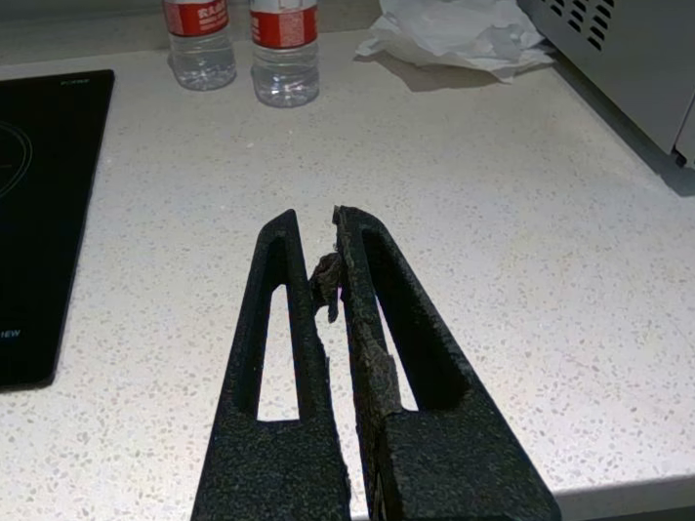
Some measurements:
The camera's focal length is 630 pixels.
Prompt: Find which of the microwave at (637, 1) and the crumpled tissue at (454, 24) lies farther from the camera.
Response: the crumpled tissue

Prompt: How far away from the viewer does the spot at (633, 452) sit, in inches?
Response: 13.8 in

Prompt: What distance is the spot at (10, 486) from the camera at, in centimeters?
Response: 32.0 cm

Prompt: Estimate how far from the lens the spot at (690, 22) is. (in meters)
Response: 0.467 m

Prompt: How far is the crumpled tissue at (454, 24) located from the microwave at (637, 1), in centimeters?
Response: 19.7 cm

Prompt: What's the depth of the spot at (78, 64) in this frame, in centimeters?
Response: 67.1 cm

